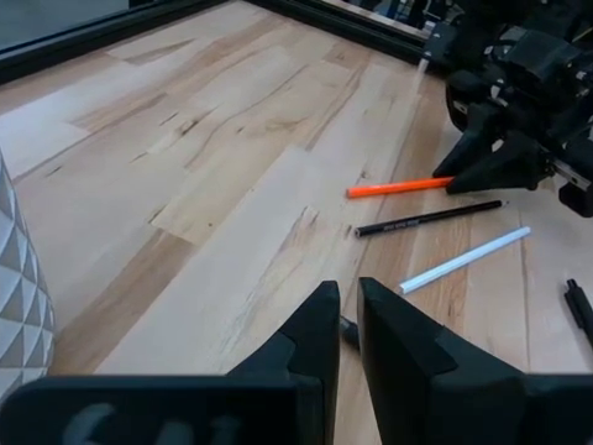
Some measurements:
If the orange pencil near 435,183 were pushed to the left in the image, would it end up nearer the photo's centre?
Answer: yes
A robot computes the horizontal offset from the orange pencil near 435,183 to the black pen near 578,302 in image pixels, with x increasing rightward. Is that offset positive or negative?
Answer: positive
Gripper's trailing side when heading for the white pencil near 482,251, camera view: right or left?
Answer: left
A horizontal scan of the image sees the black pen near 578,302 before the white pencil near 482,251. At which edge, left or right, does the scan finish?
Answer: left
